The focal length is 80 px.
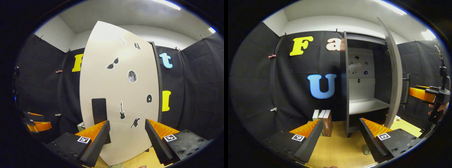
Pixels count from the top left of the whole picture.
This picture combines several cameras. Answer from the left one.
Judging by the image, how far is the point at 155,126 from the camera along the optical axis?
0.311 feet

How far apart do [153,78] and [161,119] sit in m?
0.791

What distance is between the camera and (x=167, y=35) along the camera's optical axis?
843mm

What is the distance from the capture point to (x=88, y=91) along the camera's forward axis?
162mm

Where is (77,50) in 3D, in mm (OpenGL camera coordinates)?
(-532, 564, -953)

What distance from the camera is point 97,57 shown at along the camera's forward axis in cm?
18.1

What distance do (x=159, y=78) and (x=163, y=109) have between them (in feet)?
2.192

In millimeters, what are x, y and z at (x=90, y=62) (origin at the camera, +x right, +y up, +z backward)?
(-52, 58, -172)

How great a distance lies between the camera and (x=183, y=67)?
2.206 feet

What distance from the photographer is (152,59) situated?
0.317 meters

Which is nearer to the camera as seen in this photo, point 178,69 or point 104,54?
point 104,54

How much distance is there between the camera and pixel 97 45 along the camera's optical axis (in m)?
0.183

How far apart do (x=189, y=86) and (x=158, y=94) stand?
30.41 inches

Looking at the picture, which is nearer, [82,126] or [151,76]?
[151,76]

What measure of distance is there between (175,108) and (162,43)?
1121 millimetres

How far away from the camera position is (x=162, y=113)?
707mm

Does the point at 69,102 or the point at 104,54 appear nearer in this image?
the point at 104,54
